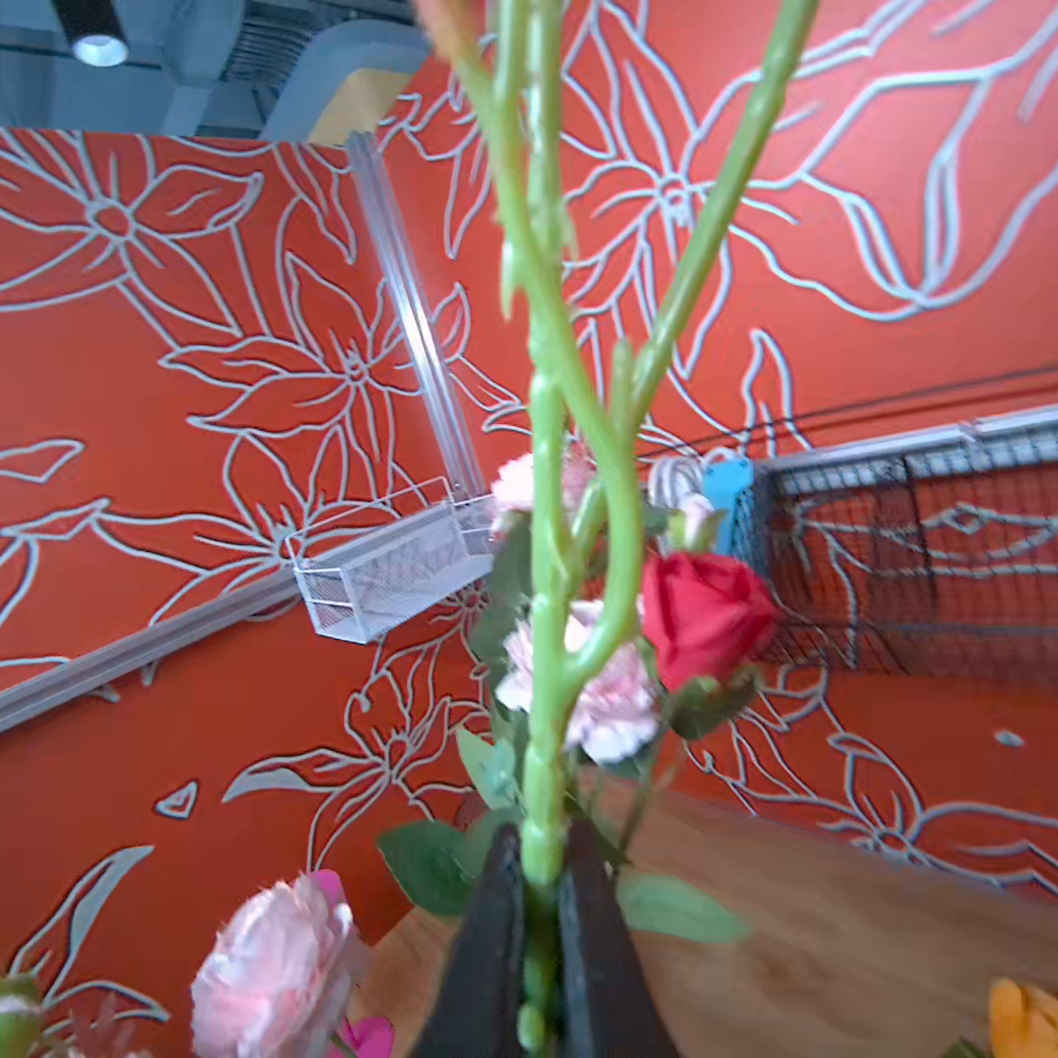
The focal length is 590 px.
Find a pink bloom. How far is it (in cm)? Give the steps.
Position in the image: (282, 967)
Edges: (203, 964), (364, 964)
Apparent size = 364 − 203 = 161 px
Physical size ≈ 7.4 cm
Depth = focal length × physical size ÷ apparent size = 590 × 7.4 ÷ 161 = 27.1 cm
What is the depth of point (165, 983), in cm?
62.8
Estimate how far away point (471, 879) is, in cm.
27.0
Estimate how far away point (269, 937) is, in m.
0.26
